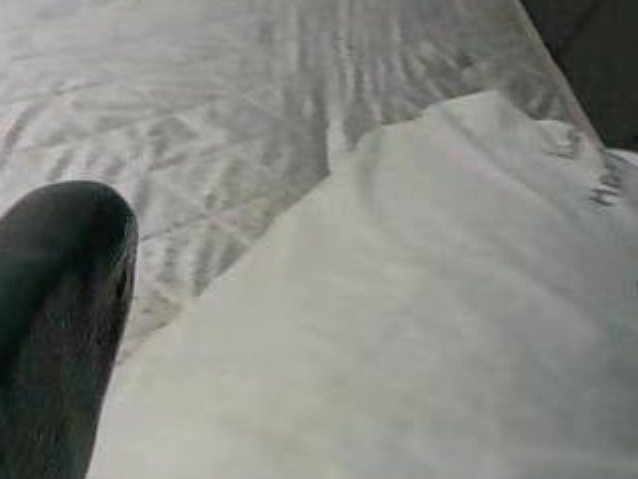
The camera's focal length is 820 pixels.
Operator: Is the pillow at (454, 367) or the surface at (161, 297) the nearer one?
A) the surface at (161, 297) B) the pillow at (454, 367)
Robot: B) the pillow at (454, 367)
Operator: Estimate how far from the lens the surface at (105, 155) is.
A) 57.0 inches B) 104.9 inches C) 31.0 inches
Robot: C) 31.0 inches
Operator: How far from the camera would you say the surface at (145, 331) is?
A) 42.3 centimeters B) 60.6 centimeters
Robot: B) 60.6 centimeters
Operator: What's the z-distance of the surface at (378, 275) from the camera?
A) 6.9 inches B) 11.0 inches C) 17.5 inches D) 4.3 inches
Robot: C) 17.5 inches
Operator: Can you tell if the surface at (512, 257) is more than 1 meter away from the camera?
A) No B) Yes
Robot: A) No
